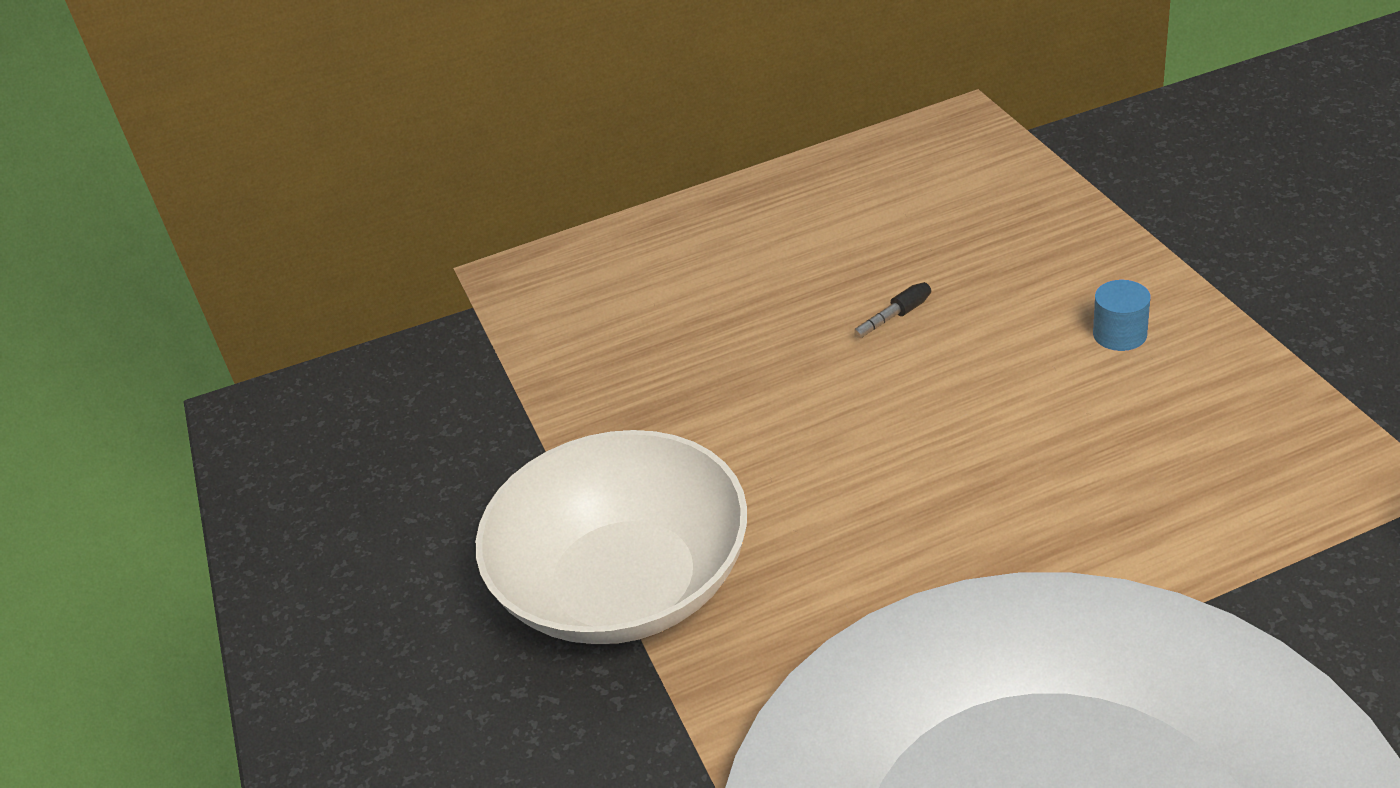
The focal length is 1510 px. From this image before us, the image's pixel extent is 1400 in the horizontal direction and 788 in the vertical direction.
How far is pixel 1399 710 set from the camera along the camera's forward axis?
594 mm

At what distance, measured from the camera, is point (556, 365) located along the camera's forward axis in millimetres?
821

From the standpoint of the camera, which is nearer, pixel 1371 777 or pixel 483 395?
pixel 1371 777

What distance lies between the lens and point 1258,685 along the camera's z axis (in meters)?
0.59

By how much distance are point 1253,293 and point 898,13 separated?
0.51 metres

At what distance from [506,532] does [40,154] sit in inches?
80.24

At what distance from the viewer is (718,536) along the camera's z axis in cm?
69.1

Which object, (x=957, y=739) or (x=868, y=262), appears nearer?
(x=957, y=739)

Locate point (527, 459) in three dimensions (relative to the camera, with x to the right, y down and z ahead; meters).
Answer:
(-0.088, 0.033, 0.768)

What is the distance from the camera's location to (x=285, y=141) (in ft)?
3.61

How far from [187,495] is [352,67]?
0.85 metres

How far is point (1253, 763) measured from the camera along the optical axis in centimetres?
57.7

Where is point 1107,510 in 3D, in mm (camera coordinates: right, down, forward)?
(186, 53, 691)

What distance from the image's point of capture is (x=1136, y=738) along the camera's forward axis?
59.5cm

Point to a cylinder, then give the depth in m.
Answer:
(1121, 315), 0.756 m

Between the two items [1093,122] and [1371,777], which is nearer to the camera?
[1371,777]

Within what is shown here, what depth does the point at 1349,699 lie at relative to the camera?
0.58 meters

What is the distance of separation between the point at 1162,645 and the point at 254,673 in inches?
15.62
